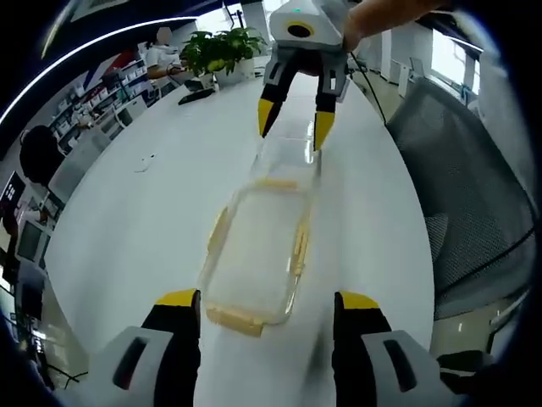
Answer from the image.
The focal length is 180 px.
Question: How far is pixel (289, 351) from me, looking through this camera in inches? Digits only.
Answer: 5.5

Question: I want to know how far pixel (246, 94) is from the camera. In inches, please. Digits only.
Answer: 21.1

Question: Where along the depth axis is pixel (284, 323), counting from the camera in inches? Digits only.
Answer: 6.2

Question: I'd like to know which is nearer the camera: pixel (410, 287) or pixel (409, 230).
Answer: pixel (410, 287)

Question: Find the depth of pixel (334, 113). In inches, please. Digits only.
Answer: 6.6

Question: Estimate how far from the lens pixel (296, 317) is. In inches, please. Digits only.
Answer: 6.3

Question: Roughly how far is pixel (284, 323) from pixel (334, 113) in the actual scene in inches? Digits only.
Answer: 9.0

